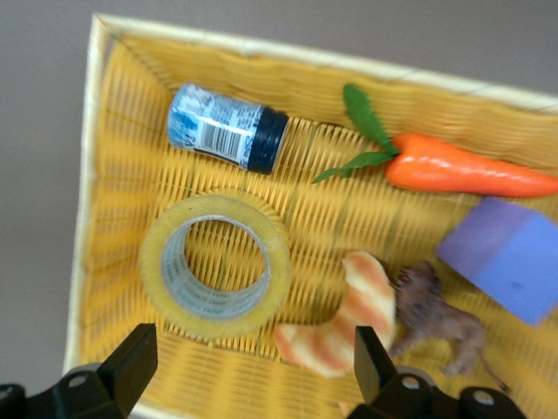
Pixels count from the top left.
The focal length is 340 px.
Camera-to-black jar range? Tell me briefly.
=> 23 cm.
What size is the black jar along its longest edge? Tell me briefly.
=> Roughly 8 cm.
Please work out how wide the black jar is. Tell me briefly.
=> About 4 cm, judging by the image.
